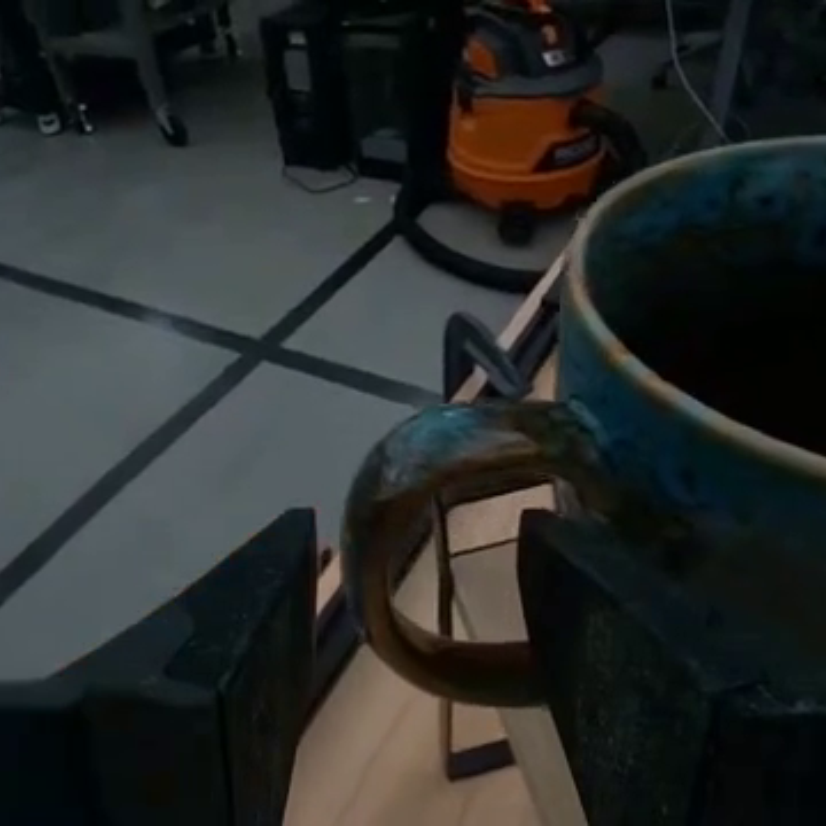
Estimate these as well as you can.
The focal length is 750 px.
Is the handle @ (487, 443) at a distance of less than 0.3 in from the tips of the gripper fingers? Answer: No
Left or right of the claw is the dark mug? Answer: Right, judging by the image.
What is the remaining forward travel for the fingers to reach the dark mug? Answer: 2.1 in forward.
